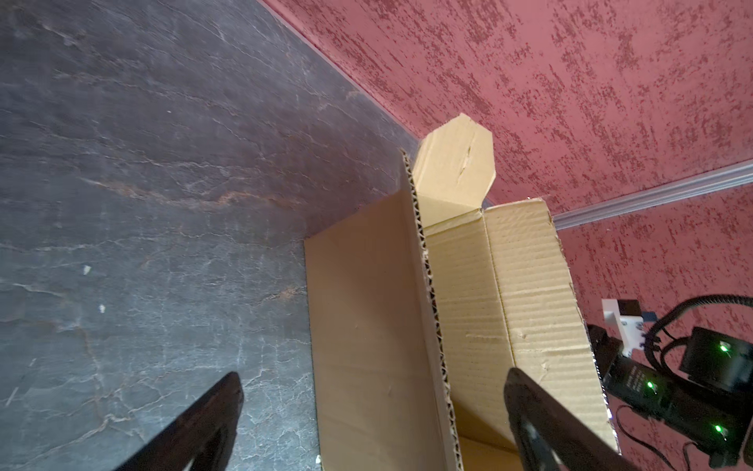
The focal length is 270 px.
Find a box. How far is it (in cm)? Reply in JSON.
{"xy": [443, 298], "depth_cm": 31.3}
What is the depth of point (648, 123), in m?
0.49
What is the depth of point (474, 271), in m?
0.29
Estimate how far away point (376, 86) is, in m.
0.49
